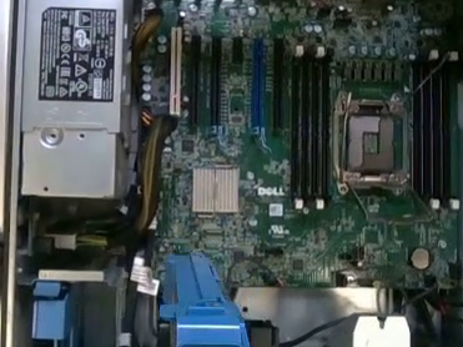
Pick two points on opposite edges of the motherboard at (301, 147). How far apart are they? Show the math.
Actual size ≈ 28.4 cm
Endpoints: (294, 1), (309, 285)
Size in pixels = √((309 - 294)² + (285 - 1)²) = 284 px
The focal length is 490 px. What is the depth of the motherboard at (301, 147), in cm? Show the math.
Depth = focal length × actual size / size in pixels = 490 × 28.4 / 284 = 49.0 cm
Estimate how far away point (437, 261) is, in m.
0.49
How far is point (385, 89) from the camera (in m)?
0.49
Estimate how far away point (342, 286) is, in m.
0.48
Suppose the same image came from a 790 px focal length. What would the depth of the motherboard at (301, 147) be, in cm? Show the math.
Depth = focal length × actual size / size in pixels = 790 × 28.4 / 284 = 79.0 cm
